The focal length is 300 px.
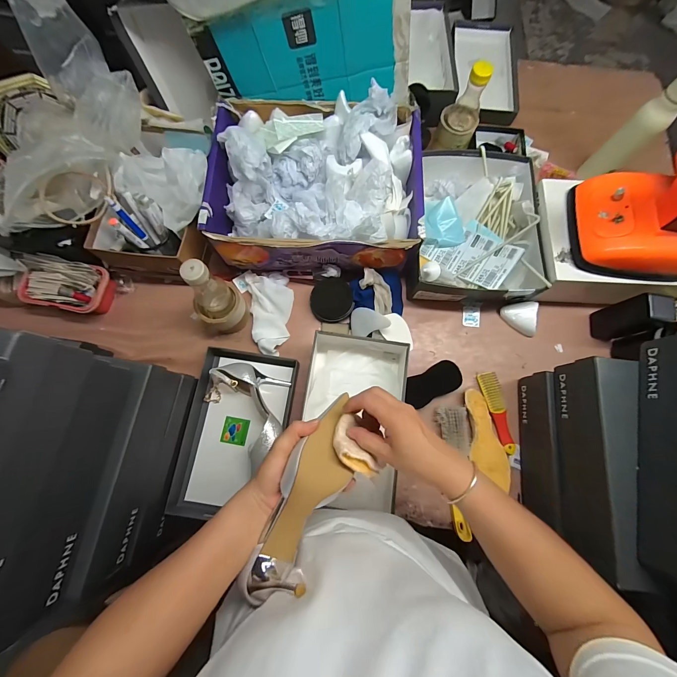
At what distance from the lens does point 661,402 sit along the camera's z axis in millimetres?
403

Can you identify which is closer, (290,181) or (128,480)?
(128,480)

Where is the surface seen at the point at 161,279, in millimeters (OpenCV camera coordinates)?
(-391, -130, 671)

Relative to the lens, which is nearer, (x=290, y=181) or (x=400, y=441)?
(x=400, y=441)

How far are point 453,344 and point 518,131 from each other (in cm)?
52.7

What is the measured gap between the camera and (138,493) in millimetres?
462

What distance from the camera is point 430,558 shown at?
0.387 m

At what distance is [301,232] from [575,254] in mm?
505

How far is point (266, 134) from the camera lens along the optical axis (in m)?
0.622

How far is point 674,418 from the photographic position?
383mm

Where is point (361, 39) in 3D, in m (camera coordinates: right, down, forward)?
(0.039, -0.507, 0.518)

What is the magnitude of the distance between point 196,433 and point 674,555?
2.311ft

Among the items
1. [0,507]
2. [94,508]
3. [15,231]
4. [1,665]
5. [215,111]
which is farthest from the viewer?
[215,111]

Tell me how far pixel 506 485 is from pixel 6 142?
116.0 cm

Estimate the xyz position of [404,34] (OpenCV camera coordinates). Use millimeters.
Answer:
(111, -507, 508)

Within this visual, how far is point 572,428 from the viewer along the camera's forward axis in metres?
0.482

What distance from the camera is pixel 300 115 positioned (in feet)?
2.009

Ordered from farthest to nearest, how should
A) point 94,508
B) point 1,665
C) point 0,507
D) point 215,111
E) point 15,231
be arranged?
point 215,111, point 15,231, point 94,508, point 1,665, point 0,507

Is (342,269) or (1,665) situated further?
(342,269)

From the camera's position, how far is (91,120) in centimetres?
54.8

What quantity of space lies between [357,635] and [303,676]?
0.043 m

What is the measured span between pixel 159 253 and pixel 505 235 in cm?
72.4

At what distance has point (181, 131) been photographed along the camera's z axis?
2.114 feet
